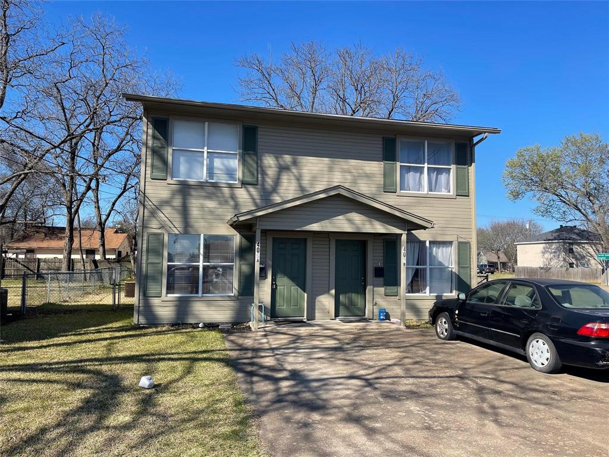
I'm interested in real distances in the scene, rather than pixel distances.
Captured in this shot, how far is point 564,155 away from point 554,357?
36365 millimetres

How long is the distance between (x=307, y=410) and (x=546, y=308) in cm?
390

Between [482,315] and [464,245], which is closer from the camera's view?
[482,315]

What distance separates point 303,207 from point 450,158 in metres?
4.92

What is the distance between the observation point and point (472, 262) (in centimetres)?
1107

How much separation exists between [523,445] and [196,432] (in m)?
3.06

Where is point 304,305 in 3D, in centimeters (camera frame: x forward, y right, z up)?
(992, 1, -194)

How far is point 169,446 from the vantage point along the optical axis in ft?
11.5

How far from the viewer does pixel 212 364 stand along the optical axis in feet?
20.3

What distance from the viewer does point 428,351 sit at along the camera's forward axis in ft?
23.6

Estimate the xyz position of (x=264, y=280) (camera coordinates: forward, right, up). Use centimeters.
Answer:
(970, -97, -128)

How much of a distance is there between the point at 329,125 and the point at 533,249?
4239 cm

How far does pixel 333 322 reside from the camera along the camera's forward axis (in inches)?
377

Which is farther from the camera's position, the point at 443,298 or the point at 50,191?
the point at 50,191

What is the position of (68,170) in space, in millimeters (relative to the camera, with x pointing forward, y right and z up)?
(12039, -7216, 1774)

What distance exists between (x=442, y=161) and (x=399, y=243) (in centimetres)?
271

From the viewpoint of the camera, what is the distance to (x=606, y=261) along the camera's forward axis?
37.7 m

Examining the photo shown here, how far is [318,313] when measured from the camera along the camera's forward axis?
10.0 m

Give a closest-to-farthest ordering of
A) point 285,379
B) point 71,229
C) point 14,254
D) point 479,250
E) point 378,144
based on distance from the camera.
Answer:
point 285,379 < point 378,144 < point 71,229 < point 14,254 < point 479,250

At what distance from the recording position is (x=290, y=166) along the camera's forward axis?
10250mm

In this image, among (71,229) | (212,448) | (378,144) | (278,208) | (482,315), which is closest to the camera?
(212,448)

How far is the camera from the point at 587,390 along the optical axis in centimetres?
516
